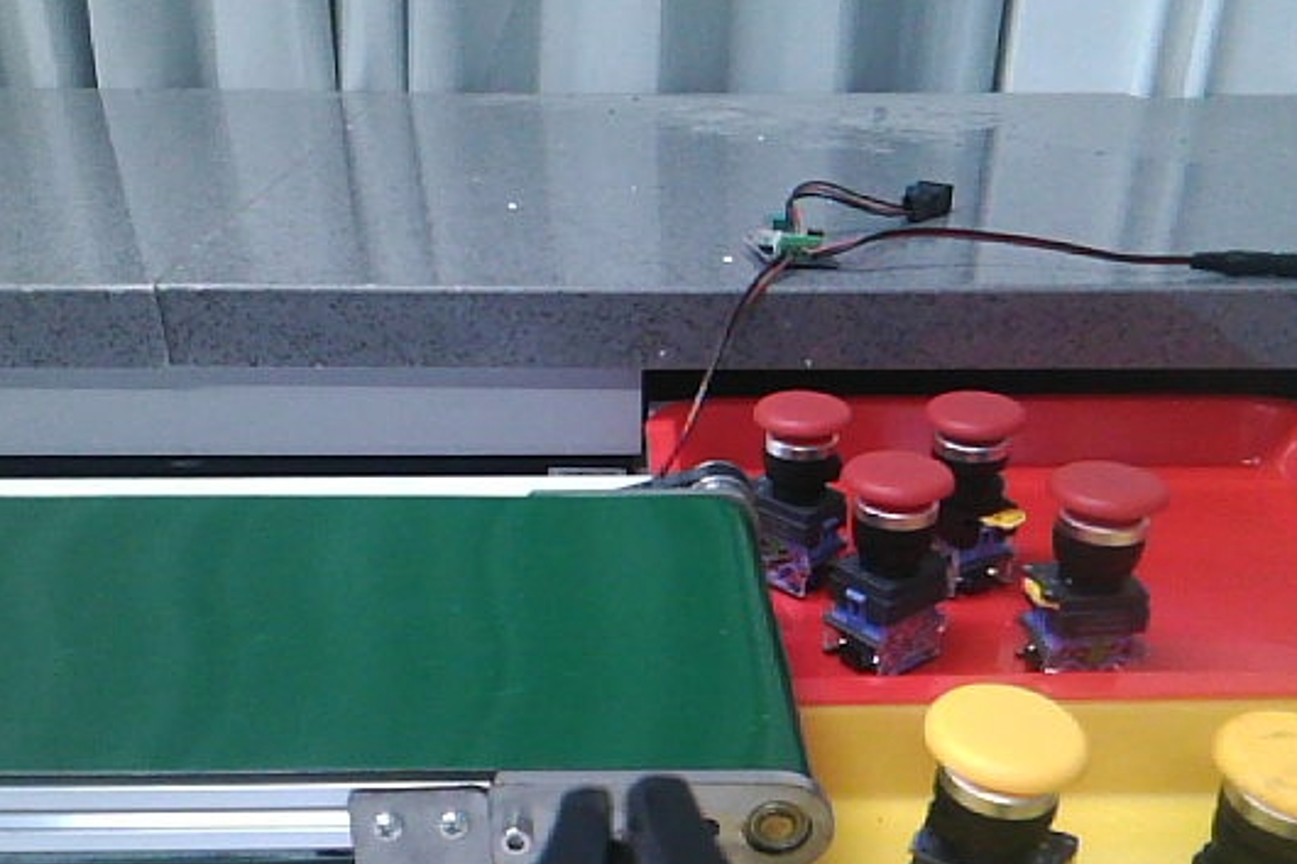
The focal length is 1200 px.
sensor-to-red tray at (x=1271, y=571) distance = 509 mm
farther from viewpoint the yellow button at (x=999, y=735) vs the yellow tray at (x=1141, y=804) = the yellow tray
object width the yellow button at (x=999, y=735) = 36 mm
